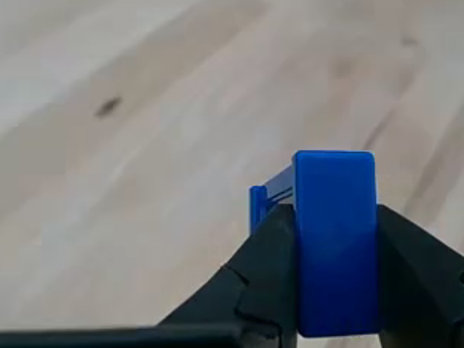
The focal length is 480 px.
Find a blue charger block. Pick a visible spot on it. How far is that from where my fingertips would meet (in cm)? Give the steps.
Where the fingertips would meet: pixel (328, 221), depth ≈ 11.0 cm
Blue charger block: pixel (327, 182), depth ≈ 9.1 cm
Ahead = object depth - fingertip depth = 9.1 - 11.0 = -1.9 cm
Right of the fingertips ≈ -0.2 cm
Down from the fingertips ≈ -1.1 cm
Straight-line distance = √(ahead² + right² + down²) = √((-1.9)² + (-0.2)² + (-1.1)²) = 2.2 cm
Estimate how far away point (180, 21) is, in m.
0.398
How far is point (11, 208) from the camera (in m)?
0.274
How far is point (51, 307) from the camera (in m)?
0.249
